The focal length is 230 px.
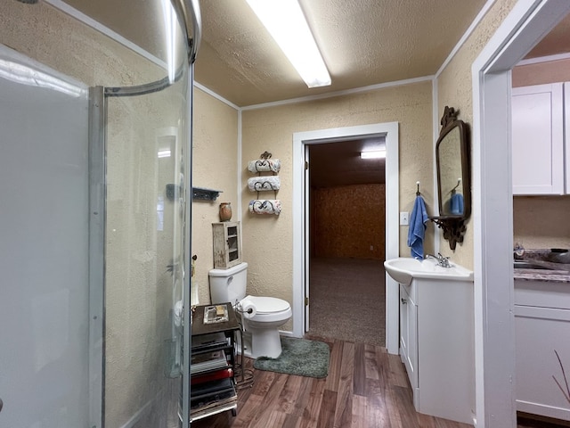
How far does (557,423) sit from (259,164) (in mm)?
2538

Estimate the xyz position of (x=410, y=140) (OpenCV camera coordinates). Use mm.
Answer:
(1040, -611, 1907)

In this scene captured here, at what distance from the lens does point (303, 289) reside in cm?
218

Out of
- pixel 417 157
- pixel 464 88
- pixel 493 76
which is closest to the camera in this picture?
pixel 493 76

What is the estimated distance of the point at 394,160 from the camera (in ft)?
6.32

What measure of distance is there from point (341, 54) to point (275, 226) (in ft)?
4.82

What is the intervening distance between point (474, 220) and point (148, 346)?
170cm

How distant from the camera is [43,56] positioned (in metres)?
0.82

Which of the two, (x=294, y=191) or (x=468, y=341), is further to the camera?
(x=294, y=191)

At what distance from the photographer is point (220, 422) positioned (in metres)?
1.29

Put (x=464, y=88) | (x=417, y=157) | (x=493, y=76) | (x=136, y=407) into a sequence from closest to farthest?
(x=136, y=407), (x=493, y=76), (x=464, y=88), (x=417, y=157)

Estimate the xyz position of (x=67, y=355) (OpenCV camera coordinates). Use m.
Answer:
(-0.85, 0.55, 0.90)

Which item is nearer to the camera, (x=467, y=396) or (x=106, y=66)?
(x=106, y=66)

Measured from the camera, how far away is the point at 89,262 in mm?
973

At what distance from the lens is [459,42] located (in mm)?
1427

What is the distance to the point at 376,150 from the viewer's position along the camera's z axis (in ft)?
12.0

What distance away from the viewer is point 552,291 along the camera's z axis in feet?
3.87

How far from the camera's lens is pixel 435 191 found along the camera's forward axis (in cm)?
180

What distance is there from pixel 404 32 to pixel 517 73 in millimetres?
894

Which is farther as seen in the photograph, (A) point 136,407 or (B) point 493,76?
(B) point 493,76

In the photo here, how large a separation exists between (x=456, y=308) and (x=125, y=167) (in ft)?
6.10

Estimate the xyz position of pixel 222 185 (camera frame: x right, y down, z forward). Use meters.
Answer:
(-0.59, -0.26, 2.16)

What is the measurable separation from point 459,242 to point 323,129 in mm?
1383
